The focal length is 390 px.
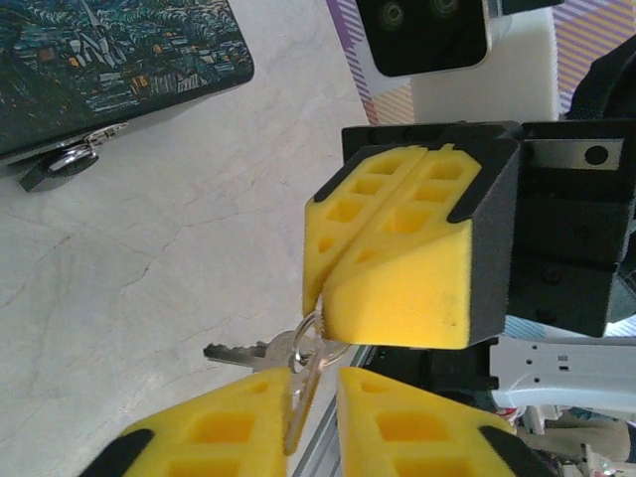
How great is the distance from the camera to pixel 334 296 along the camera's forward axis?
88 millimetres

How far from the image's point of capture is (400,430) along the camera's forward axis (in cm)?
7.1

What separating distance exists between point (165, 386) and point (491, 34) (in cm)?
27.2

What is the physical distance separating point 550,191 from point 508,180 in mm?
37

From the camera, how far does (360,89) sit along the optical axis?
0.661 m

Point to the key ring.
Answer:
(307, 345)

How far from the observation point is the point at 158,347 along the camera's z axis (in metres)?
0.269

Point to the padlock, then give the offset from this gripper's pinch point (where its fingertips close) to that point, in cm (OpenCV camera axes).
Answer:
(60, 164), offset (-12.4, -7.2, 9.7)

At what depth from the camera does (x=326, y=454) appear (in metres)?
0.403

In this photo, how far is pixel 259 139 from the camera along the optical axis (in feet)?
1.279

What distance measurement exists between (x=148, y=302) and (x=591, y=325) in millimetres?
249

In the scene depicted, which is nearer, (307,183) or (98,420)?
(98,420)

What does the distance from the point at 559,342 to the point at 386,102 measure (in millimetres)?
447

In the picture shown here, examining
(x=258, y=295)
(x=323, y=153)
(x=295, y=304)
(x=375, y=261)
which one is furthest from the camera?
(x=323, y=153)

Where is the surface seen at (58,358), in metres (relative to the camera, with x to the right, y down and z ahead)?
(-0.143, 0.067, 0.218)

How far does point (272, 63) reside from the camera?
1.401 feet

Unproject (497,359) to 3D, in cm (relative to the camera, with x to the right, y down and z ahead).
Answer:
(19.6, 12.7, 41.0)

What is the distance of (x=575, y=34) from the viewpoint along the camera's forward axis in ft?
1.669

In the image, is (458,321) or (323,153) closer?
(458,321)
